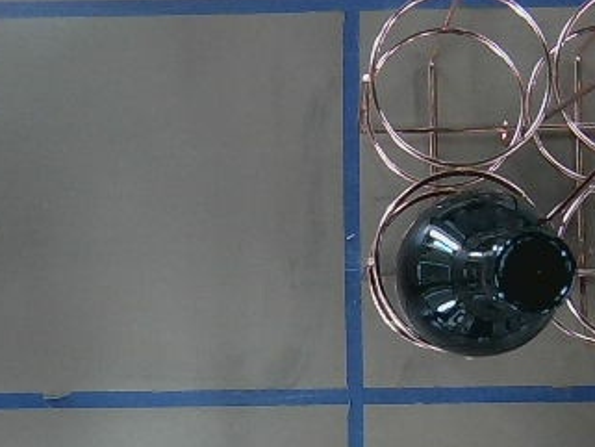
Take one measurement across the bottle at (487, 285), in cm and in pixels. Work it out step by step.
Actual size ≈ 6.8 cm
Edge pixels: (421, 216), (534, 334)
Apparent size = √((534 − 421)² + (334 − 216)²) = 163 px
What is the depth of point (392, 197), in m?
0.520
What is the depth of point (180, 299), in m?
0.522
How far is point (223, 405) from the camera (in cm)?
52.2
